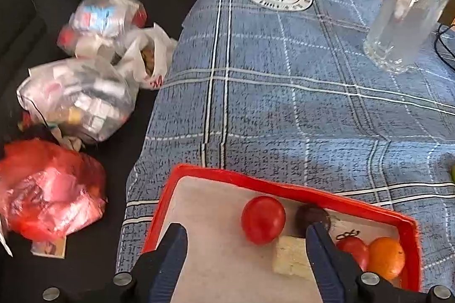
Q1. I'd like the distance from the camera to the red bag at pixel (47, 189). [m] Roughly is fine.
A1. The camera is 0.39 m from the red bag at pixel (47, 189).

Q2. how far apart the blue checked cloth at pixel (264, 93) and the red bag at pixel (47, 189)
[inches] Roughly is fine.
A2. ~17 in

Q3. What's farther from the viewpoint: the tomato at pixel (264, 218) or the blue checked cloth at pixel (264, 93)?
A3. The blue checked cloth is more distant.

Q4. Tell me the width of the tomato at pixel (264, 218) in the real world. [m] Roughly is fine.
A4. It measures about 0.03 m.

